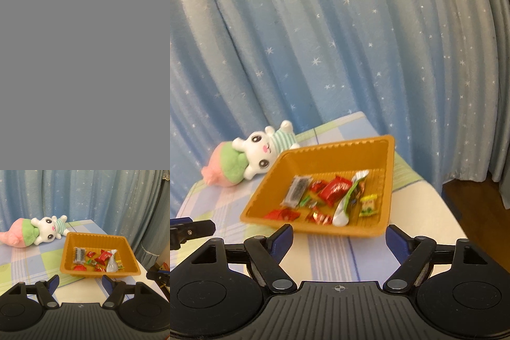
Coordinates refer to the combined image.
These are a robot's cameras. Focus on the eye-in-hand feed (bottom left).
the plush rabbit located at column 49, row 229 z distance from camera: 41.0 cm
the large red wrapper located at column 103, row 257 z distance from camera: 37.8 cm
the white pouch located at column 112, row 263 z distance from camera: 37.2 cm
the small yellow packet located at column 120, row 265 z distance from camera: 38.4 cm
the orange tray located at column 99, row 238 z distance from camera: 43.2 cm
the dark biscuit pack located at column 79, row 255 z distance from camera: 38.4 cm
